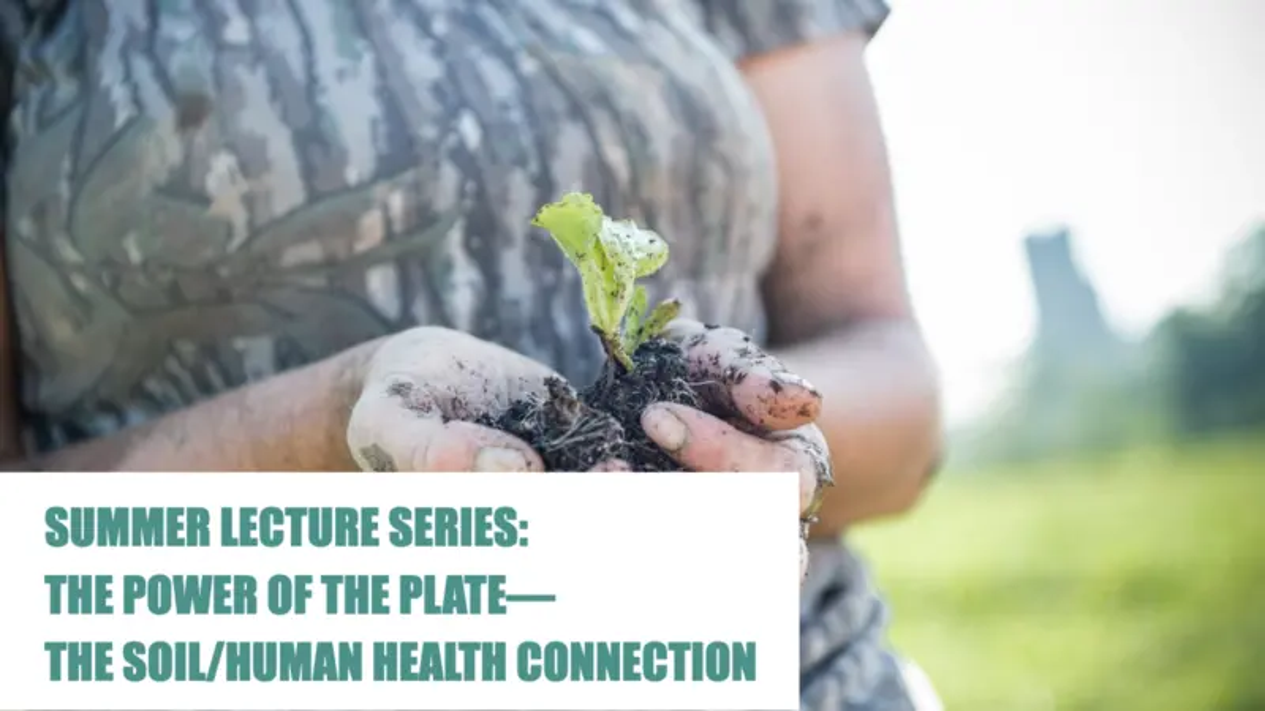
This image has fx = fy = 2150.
From where this photo was taken, how far away is the surface at (237, 119) (metres)? Tell me briefly.
Maybe 1.098 m.
Can you see whether the green leaf seen at (584, 252) or the surface at (51, 136) is farther from the camera? Tell me briefly.
The surface at (51, 136), I'd say.
When you look at this picture and think about how far things are from the camera, which would you say is nearer, the clump of soil seen at (603, 413) or the surface at (318, 275)? Reply in plain English.
The clump of soil seen at (603, 413), by the look of it.
Camera-to-seedling seen at (611, 272) range (metres)? Tell me briefly.
Somewhere near 0.918 m.
What is the distance between the green leaf seen at (584, 252) and the seedling seen at (611, 272), measured point to point (metres)? Tell me briefly.
It comes to 0.015 m.
distance from the surface at (51, 136) to the clump of soil seen at (603, 413) (metres)? Tell me briefly.
I get 0.387 m.
